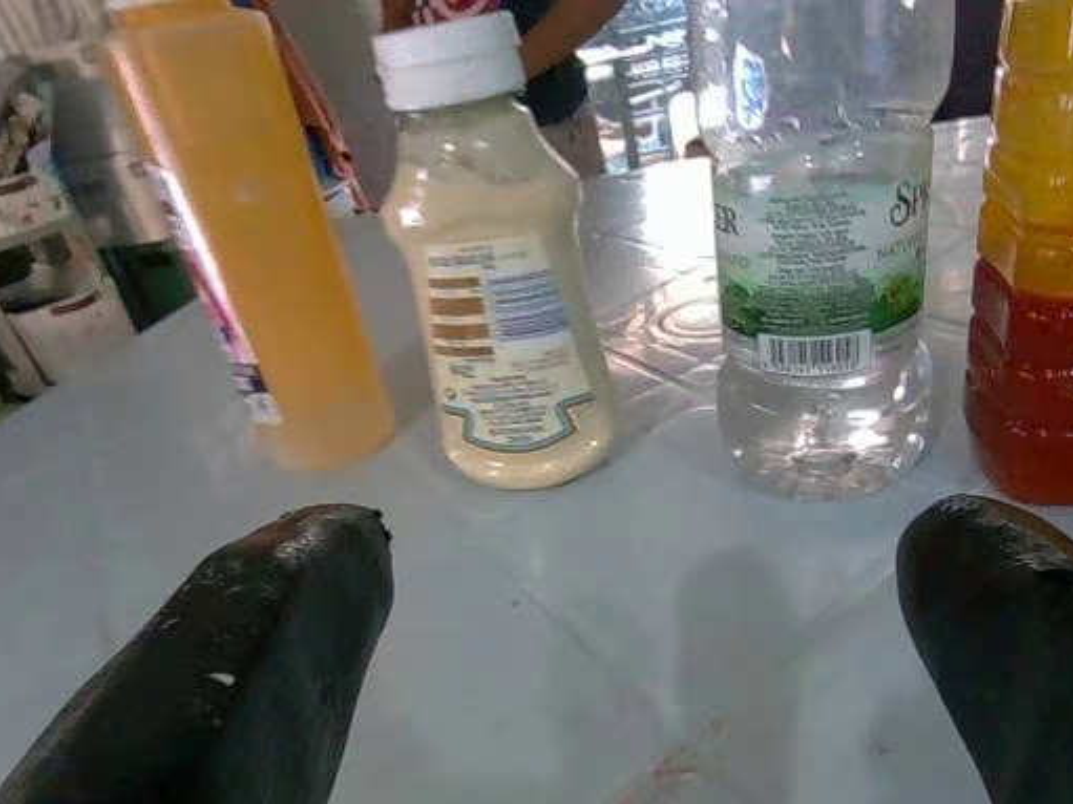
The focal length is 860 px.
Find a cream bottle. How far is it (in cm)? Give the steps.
Position in the image: (492, 271)
Endpoints: (410, 274), (576, 234)
Size in pixels = sqrt((576 - 410)^2 + (274 - 234)^2) = 171 px
Physical size ≈ 5.1 cm
Depth = focal length * physical size / size in pixels = 860 * 5.1 / 171 = 25.6 cm
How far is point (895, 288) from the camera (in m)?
0.221
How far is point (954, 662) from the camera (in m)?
0.089
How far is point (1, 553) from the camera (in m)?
0.326
